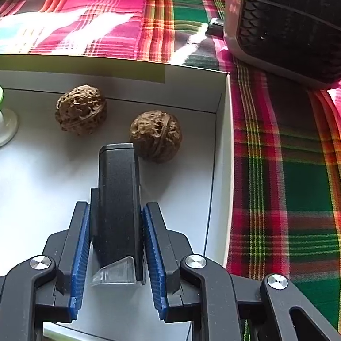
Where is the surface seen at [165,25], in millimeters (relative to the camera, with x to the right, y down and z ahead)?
(0, -139, 236)

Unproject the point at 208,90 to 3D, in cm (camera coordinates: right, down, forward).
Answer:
(2.4, -4.8, 16.0)

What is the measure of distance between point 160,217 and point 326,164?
0.13m

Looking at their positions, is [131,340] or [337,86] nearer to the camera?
[131,340]

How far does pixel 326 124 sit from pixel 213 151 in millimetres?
103

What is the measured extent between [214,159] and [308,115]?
0.310 feet

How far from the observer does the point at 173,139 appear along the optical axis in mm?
142

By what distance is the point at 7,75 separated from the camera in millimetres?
164

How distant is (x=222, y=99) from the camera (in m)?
0.16

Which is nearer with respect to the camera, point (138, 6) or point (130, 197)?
point (130, 197)

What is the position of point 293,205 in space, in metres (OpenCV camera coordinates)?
(0.074, 0.022, 0.151)

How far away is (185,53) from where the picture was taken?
0.21 m

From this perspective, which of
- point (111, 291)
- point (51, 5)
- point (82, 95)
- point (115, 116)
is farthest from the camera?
point (51, 5)

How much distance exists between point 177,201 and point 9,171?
0.329ft

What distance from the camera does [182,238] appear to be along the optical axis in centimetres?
9.8

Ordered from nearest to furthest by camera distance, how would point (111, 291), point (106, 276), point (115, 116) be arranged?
point (106, 276) → point (111, 291) → point (115, 116)

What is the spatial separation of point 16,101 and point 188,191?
0.14 m

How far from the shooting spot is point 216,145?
0.16 meters

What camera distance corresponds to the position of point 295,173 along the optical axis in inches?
6.38

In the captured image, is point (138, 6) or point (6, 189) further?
point (138, 6)

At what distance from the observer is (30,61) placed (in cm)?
15.2

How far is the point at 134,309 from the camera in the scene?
0.379ft
